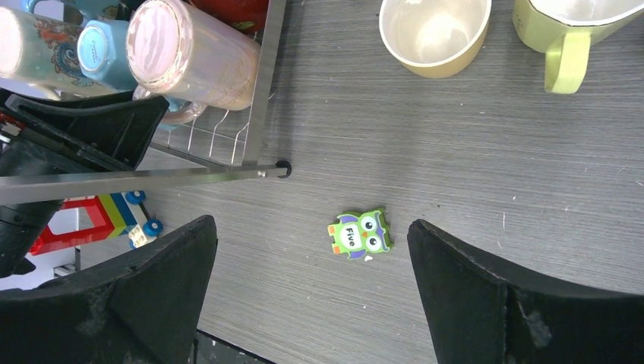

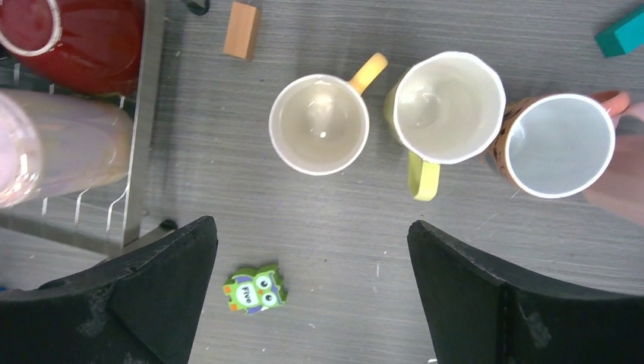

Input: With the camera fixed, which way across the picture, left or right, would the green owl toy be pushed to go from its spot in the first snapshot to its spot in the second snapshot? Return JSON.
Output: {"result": "left"}
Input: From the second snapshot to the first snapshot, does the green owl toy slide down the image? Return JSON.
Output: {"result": "no"}
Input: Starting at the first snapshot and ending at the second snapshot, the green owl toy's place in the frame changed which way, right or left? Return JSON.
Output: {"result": "left"}
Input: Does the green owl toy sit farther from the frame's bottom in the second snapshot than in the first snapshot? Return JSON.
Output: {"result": "no"}
